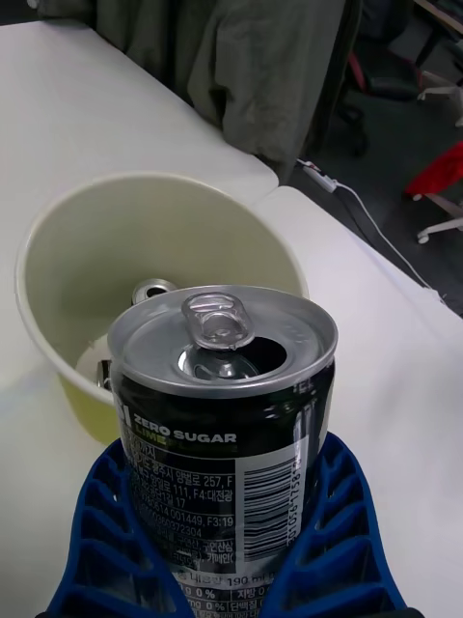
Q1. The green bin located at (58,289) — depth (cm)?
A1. 31.8

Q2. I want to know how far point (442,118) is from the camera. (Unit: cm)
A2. 321.1

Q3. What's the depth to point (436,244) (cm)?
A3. 222.7

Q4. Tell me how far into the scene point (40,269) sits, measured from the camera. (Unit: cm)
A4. 27.0

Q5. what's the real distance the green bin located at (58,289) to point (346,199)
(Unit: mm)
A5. 2181

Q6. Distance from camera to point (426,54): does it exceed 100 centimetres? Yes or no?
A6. yes

